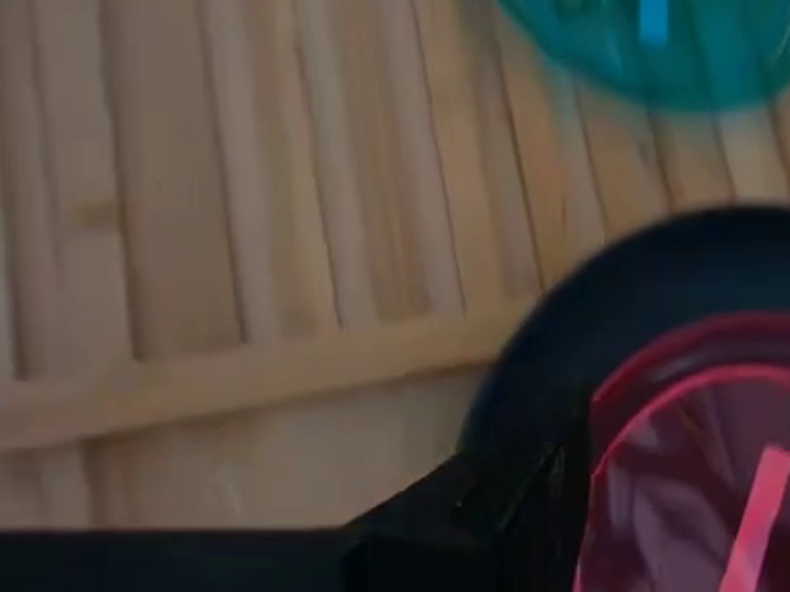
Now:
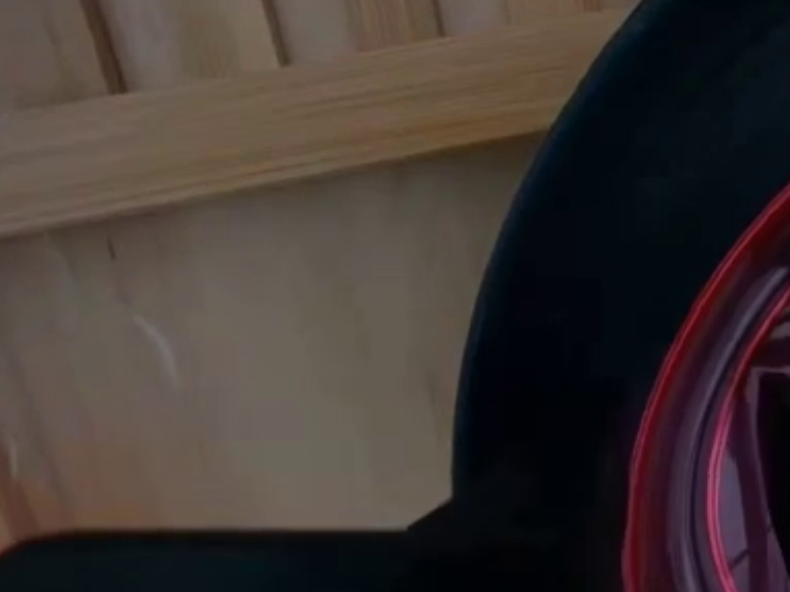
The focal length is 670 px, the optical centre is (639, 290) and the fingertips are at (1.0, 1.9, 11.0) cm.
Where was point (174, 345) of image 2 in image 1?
[241, 493]
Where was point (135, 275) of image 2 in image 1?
[229, 452]
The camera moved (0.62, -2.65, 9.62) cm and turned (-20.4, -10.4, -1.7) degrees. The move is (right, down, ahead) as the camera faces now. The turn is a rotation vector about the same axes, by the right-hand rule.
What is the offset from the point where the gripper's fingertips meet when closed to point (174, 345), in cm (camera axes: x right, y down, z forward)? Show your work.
Same point in image 1: (241, 493)
Lens distortion: small
With the camera's turn undone = (241, 493) rotated by (20.4, 10.4, 1.7) degrees = (401, 233)
Shift in x = 401 - 174 = 227 px
Pixels from centre = 401 - 639 = -238 px
Depth = (focal length · move right - pixels from centre · move ahead) / shift = (670 · 0.62 - (-238) · 9.62) / 227 = (415.4 - (-2289.56)) / 227 = 2704.96 / 227 = 11.9 cm
Right of the camera = (x - centre x) · depth / focal length = (174 - 639) · 11.9 / 670 = -8.3 cm
Down from the camera = (y - centre y) · depth / focal length = (345 - 290) · 11.9 / 670 = 1.0 cm
Offset = (right, down, depth) - fingertips = (-8.3, 1.0, 11.9) - (1.0, 1.9, 11.0) = (-9.3, -0.9, 0.9) cm
Between the fingers? no
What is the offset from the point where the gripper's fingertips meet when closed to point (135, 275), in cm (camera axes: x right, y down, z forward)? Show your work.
Same point in image 1: (229, 452)
Lens distortion: small
With the camera's turn undone = (229, 452) rotated by (20.4, 10.4, 1.7) degrees = (386, 197)
Shift in x = 386 - 135 = 251 px
Pixels from centre = 386 - 639 = -253 px
Depth = (focal length · move right - pixels from centre · move ahead) / shift = (670 · 0.62 - (-253) · 9.62) / 251 = (415.4 - (-2433.86)) / 251 = 2849.26 / 251 = 11.4 cm
Right of the camera = (x - centre x) · depth / focal length = (135 - 639) · 11.4 / 670 = -8.6 cm
Down from the camera = (y - centre y) · depth / focal length = (275 - 290) · 11.4 / 670 = -0.3 cm
Offset = (right, down, depth) - fingertips = (-8.6, -0.3, 11.4) - (1.0, 1.9, 11.0) = (-9.6, -2.2, 0.4) cm
Between the fingers? no
